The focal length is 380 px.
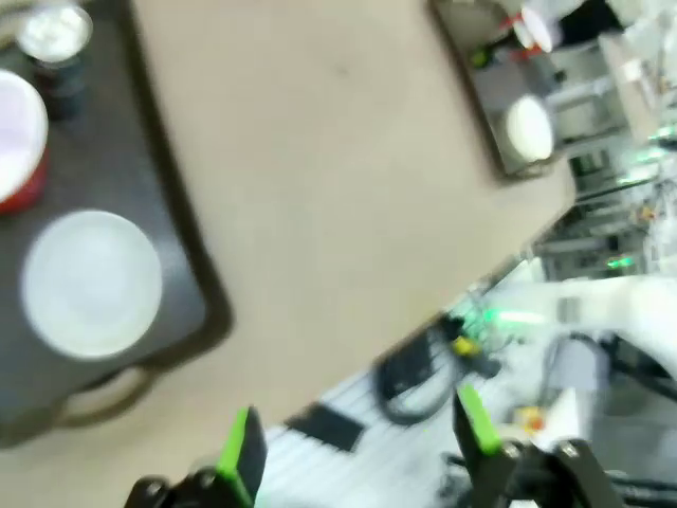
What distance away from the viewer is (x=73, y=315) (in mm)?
281

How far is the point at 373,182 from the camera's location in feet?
1.550

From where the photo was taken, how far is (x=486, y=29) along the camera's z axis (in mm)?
648

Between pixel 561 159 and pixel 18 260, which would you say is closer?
pixel 18 260

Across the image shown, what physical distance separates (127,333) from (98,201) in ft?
0.400

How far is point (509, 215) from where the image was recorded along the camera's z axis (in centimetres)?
64.5

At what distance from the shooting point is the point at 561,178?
2.605 feet

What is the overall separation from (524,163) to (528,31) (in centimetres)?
25.1

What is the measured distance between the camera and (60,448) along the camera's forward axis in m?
0.260

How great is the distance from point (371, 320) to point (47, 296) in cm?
35.9

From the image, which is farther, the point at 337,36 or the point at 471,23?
the point at 471,23

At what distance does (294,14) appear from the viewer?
1.359 ft

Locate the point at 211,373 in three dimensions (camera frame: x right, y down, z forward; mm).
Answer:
(-125, 112, 353)

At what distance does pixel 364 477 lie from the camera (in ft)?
2.061

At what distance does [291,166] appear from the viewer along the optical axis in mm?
410

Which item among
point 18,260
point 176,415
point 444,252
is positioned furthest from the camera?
point 444,252

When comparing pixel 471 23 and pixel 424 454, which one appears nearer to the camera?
pixel 471 23

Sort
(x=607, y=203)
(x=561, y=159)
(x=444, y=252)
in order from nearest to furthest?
1. (x=444, y=252)
2. (x=561, y=159)
3. (x=607, y=203)

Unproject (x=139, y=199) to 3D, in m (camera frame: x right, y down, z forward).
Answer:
(-0.184, -0.056, 0.319)

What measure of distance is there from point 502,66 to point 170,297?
2.412 feet

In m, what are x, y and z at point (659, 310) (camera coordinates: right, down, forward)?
(0.600, 0.095, 0.531)

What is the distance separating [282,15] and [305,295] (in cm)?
34.4

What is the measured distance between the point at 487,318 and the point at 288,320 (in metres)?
0.578
